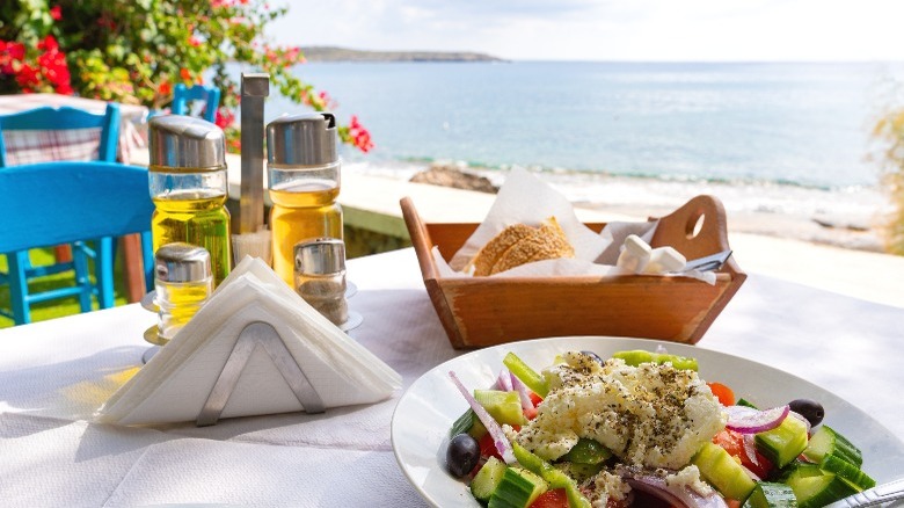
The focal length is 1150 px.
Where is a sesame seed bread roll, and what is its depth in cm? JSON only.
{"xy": [523, 247], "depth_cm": 99.3}
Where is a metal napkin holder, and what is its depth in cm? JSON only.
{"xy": [241, 361], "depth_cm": 74.7}
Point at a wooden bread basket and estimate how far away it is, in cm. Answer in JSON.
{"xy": [580, 294], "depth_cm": 87.5}
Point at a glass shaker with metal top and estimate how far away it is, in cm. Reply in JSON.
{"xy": [301, 184], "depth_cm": 85.5}
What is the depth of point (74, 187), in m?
1.150
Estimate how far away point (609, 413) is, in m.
0.664
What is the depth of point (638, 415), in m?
0.667
